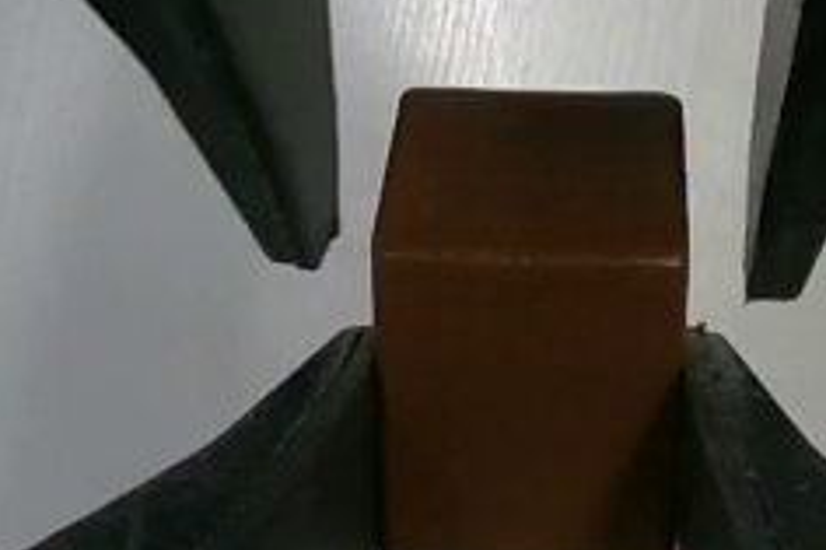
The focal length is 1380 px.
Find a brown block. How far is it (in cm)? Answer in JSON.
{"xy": [533, 204], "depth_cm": 13.4}
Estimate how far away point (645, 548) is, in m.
0.141
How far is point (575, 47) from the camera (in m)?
0.380
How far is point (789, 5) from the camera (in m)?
0.123
